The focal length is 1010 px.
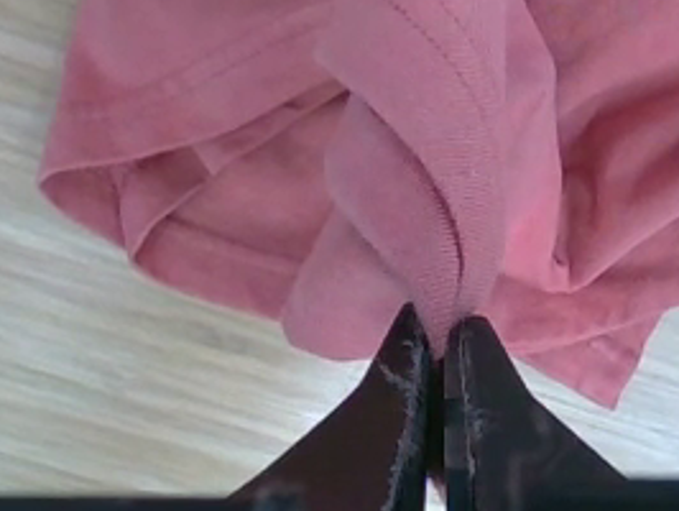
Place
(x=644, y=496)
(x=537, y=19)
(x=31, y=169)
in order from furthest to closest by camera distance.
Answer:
(x=31, y=169) > (x=537, y=19) > (x=644, y=496)

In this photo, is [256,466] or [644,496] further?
[256,466]

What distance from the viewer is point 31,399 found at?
317 millimetres

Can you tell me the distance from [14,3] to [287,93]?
0.094 meters

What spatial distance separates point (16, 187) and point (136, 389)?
0.229ft

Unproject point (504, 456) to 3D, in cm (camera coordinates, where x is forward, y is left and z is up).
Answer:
(8.9, -1.5, -1.8)

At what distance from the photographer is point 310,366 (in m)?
0.315

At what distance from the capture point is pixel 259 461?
0.320 metres

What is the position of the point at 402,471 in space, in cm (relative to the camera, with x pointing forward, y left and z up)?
(8.8, -0.6, -1.9)

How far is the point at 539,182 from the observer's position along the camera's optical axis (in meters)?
0.246

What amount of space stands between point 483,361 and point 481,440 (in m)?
0.025

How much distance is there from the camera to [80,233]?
1.013 feet

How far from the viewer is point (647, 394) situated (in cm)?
31.6

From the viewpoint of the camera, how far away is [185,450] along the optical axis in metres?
0.320

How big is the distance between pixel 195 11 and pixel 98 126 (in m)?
0.043

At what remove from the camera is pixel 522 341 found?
0.292 metres

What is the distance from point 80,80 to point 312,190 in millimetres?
69

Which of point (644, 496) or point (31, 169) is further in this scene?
point (31, 169)

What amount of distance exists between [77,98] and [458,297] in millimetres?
168

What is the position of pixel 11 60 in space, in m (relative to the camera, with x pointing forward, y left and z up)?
(0.301, 0.094, 0.057)

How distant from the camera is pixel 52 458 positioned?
0.320 meters

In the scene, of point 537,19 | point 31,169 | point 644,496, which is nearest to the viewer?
point 644,496
